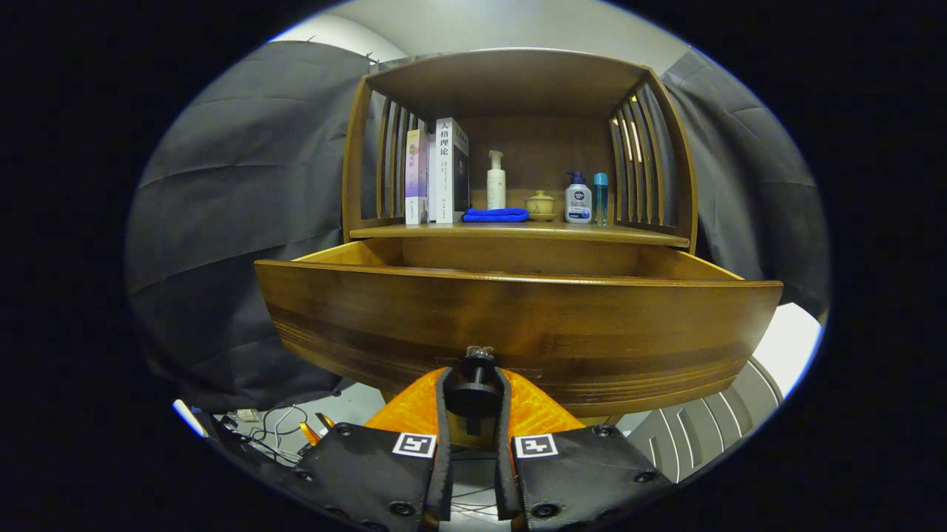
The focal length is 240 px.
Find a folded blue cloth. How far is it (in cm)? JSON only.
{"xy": [496, 216], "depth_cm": 47.5}
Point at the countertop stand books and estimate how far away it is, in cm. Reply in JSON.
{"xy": [438, 174], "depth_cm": 43.6}
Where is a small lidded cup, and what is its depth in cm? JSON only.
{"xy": [540, 205], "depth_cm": 51.0}
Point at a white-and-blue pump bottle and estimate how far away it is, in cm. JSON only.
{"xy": [578, 198], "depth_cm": 48.4}
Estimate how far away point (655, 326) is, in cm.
13.6
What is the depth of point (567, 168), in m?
0.55
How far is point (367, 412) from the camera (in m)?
0.80
